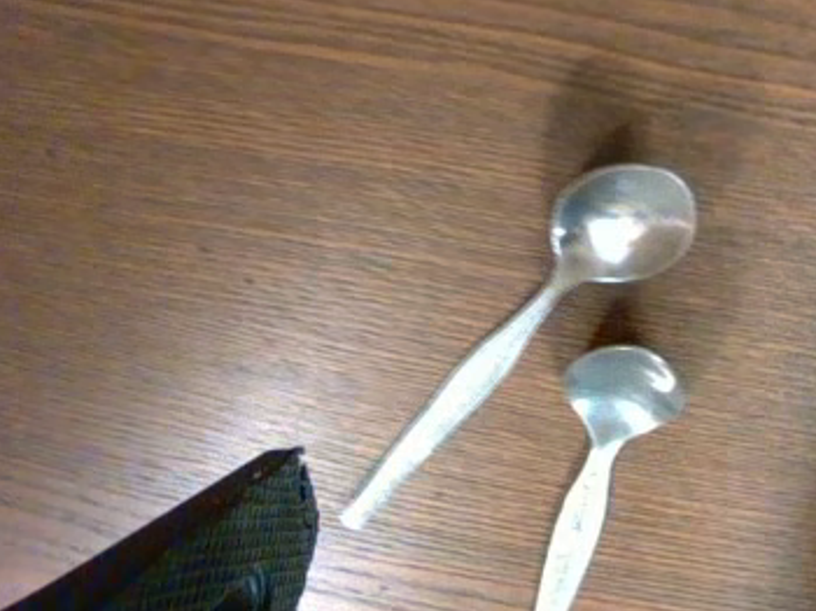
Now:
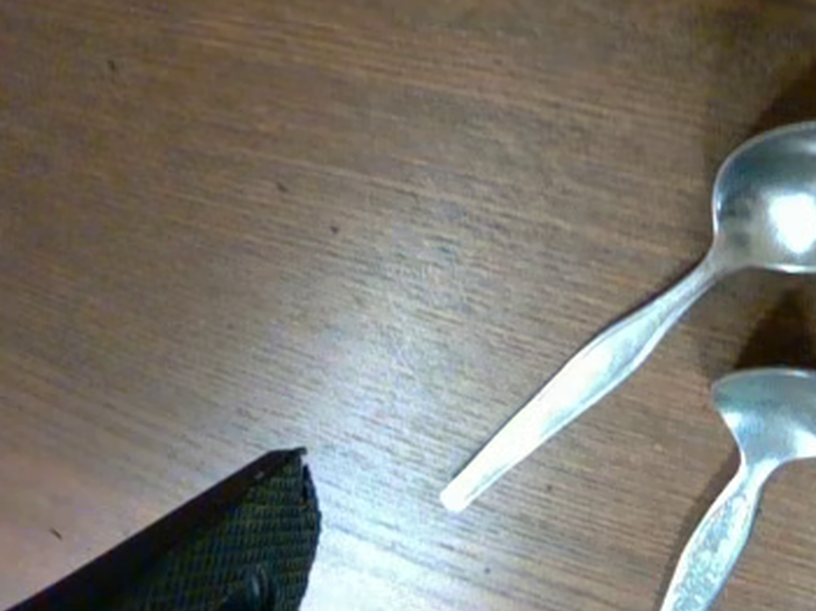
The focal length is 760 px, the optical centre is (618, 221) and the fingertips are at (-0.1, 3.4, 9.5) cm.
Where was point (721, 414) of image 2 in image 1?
[573, 405]
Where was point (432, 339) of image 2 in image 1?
[333, 369]
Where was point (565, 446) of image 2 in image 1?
[450, 453]
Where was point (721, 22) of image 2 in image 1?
[550, 103]
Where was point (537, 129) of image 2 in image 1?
[419, 187]
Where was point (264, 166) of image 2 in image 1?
[186, 231]
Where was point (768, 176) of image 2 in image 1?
[590, 209]
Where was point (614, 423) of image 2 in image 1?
[489, 426]
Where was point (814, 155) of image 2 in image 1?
[619, 190]
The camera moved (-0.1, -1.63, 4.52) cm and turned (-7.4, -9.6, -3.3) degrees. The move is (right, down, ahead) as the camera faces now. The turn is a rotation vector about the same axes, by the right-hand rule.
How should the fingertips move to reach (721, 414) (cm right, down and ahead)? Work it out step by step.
In image 1: (573, 405)
Lens distortion: small
Without the rotation = (573, 405) rotated by (7.4, 9.6, 3.3) degrees = (693, 305)
Shift in y = 305 − 414 = -109 px
Pixels from centre = 305 − 221 = 84 px
Depth = (focal length × move down − pixels from centre × move ahead) ÷ shift = (760 × (-1.63) − 84 × 4.52) ÷ (-109) = (-1238.8 − 379.68) ÷ (-109) = -1618.48 ÷ (-109) = 14.8 cm
Right of the camera = (x − centre x) × depth ÷ focal length = (721 − 618) × 14.8 ÷ 760 = 2.0 cm
Down from the camera = (y − centre y) × depth ÷ focal length = (414 − 221) × 14.8 ÷ 760 = 3.8 cm
Offset = (right, down, depth) − fingertips = (2.0, 3.8, 14.8) − (-0.1, 3.4, 9.5) = (2.1, 0.4, 5.3) cm
Would closing now pinch that exact spot? no
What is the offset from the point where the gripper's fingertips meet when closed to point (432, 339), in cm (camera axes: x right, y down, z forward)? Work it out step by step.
In image 1: (333, 369)
Lens distortion: small
Without the rotation = (333, 369) rotated by (7.4, 9.6, 3.3) degrees = (469, 252)
Shift in y = 252 − 339 = -87 px
Pixels from centre = 252 − 221 = 31 px
Depth = (focal length × move down − pixels from centre × move ahead) ÷ shift = (760 × (-1.63) − 31 × 4.52) ÷ (-87) = (-1238.8 − 140.12) ÷ (-87) = -1378.92 ÷ (-87) = 15.8 cm
Right of the camera = (x − centre x) × depth ÷ focal length = (432 − 618) × 15.8 ÷ 760 = -3.9 cm
Down from the camera = (y − centre y) × depth ÷ focal length = (339 − 221) × 15.8 ÷ 760 = 2.5 cm
Offset = (right, down, depth) − fingertips = (-3.9, 2.5, 15.8) − (-0.1, 3.4, 9.5) = (-3.8, -0.9, 6.3) cm
Would closing now pinch that exact spot? no
